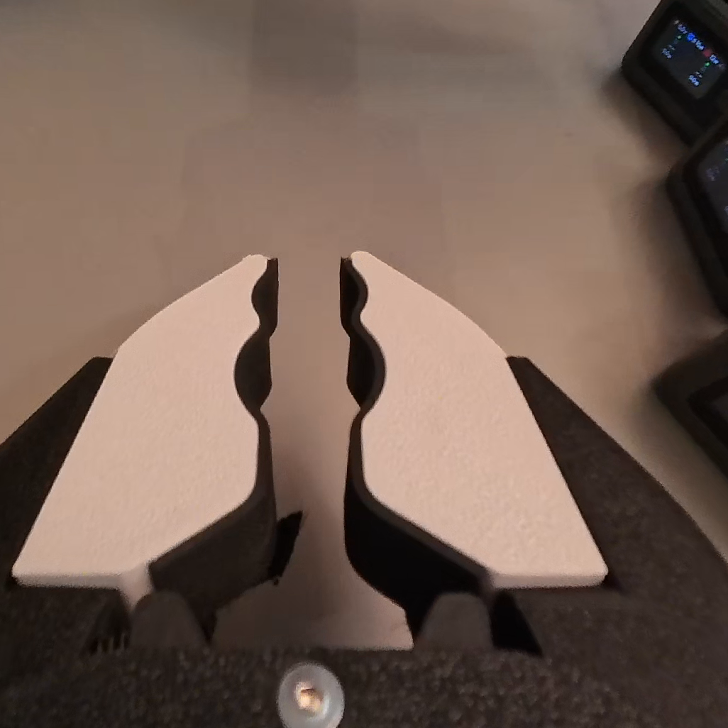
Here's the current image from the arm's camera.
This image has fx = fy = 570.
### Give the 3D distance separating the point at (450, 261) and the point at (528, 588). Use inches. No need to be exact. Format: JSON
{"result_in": 6}

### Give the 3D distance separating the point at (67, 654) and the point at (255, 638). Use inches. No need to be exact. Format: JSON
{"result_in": 4}

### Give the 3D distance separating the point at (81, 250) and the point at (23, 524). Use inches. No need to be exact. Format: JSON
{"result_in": 6}

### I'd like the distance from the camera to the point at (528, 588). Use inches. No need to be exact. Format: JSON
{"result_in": 3}

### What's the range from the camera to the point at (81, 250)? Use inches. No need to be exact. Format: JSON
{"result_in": 7}

